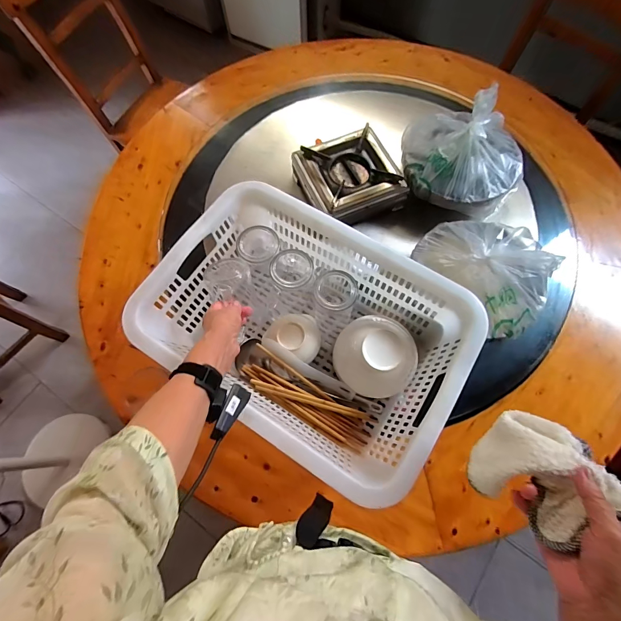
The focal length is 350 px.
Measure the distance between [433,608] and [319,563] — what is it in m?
0.106

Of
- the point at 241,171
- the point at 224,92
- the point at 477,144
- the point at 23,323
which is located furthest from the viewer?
the point at 23,323

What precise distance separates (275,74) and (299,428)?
105.5cm

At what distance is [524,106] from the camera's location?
100.5cm

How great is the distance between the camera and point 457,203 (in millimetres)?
747

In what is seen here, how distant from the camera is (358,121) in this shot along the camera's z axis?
3.157ft

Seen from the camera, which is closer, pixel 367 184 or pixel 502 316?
pixel 502 316

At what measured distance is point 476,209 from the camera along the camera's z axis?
766mm

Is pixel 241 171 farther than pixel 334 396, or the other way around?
pixel 241 171

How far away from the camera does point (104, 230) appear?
86.5 centimetres

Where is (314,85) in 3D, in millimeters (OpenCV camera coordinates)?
(11, -670, 1033)

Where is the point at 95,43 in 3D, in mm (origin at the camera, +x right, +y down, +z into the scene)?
(-799, -994, 1294)

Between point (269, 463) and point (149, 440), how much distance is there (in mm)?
383

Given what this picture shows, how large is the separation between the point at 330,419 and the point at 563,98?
1.386m

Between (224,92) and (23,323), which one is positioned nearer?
(224,92)

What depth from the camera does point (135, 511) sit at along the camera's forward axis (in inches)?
11.04

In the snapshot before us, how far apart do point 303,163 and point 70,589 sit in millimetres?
780

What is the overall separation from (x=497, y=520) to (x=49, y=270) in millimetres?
2033

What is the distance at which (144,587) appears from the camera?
0.746 ft

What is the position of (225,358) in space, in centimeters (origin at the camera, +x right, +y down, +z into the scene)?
(-11.9, 6.7, 48.6)

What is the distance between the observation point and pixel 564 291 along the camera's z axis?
77.7 cm

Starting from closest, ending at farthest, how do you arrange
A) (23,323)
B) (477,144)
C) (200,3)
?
(477,144) → (23,323) → (200,3)

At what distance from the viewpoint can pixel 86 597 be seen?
20.7 centimetres
